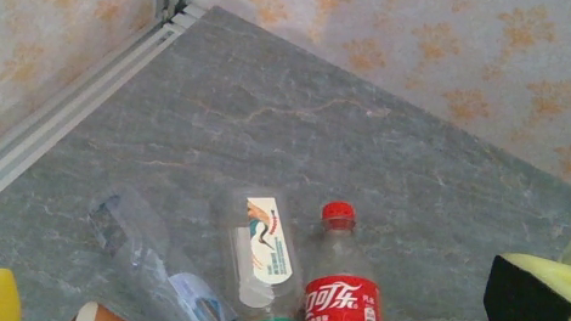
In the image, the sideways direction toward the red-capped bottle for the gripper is right.
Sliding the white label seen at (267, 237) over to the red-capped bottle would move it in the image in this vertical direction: down.
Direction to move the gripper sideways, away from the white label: left.
